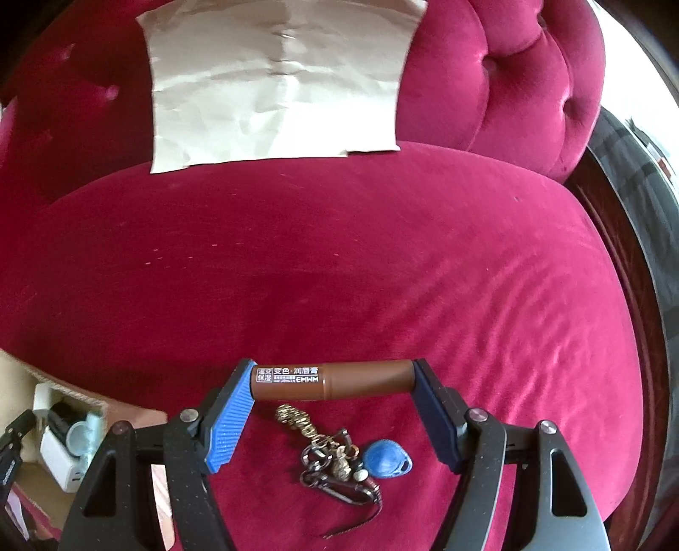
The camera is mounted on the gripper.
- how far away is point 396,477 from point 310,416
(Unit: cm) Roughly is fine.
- 7 cm
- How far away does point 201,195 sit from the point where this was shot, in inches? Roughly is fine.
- 9 in
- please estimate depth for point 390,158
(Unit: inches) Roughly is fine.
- 11 in
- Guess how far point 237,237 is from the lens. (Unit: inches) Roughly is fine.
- 8 in
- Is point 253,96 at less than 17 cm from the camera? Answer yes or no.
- no
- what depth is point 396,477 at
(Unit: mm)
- 139 mm
